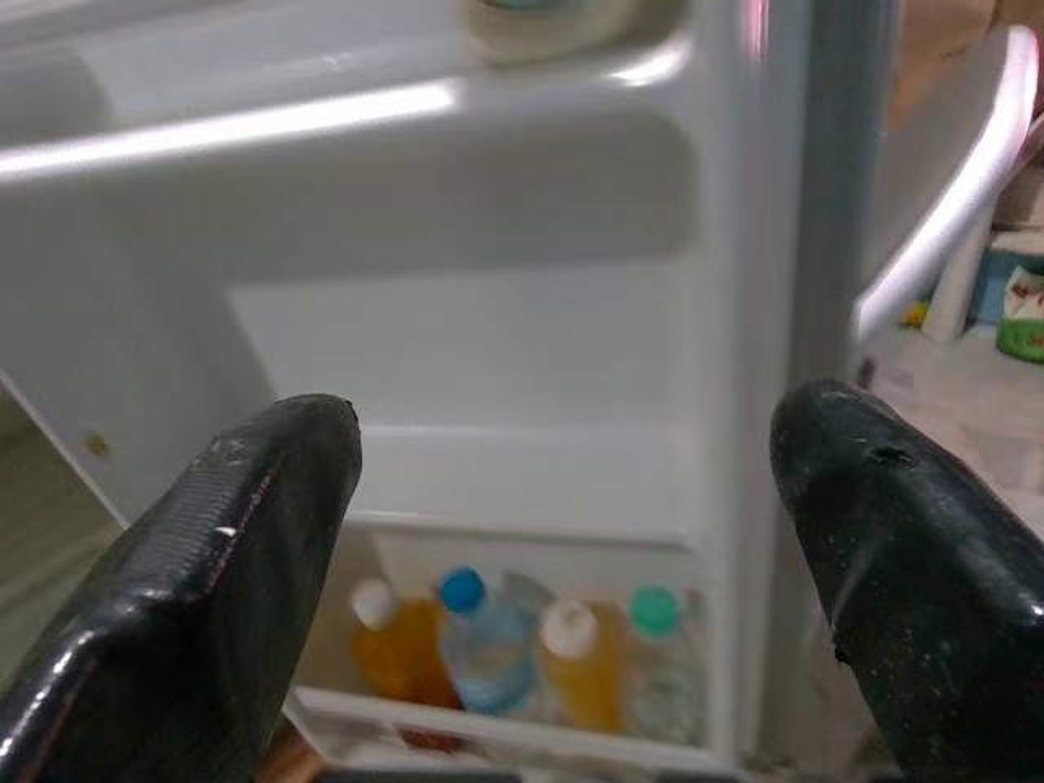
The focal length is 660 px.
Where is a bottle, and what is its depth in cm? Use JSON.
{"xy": [578, 632], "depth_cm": 48.5}
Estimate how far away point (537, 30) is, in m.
0.201
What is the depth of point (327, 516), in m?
0.086
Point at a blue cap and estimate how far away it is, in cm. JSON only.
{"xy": [462, 591], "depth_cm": 47.9}
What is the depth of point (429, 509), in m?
0.403
